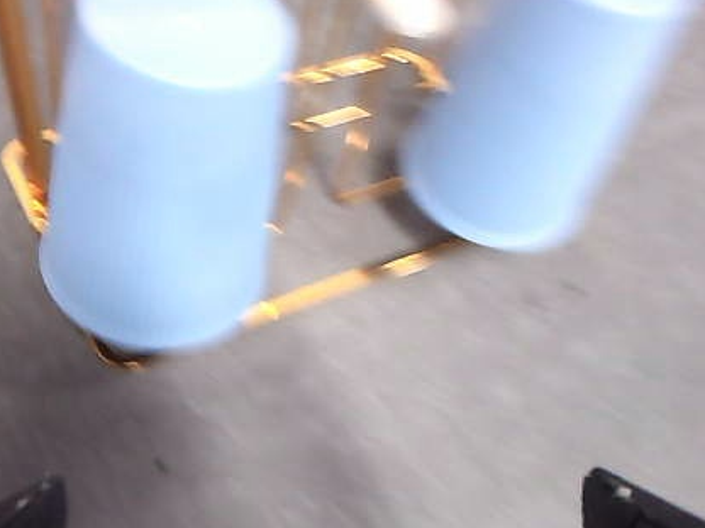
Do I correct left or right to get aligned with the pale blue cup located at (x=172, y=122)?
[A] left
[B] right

A

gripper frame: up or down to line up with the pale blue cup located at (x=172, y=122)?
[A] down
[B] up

B

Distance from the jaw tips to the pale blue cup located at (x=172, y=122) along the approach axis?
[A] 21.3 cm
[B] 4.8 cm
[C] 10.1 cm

C

